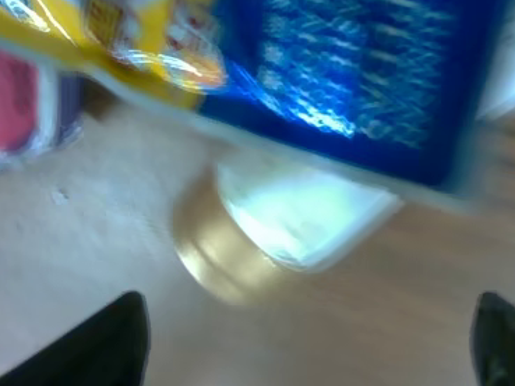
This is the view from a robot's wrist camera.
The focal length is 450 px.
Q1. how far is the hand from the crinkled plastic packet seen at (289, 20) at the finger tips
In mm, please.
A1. My estimate: 68 millimeters.

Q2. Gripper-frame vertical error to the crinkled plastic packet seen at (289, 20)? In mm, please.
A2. Move the gripper 55 millimeters up.

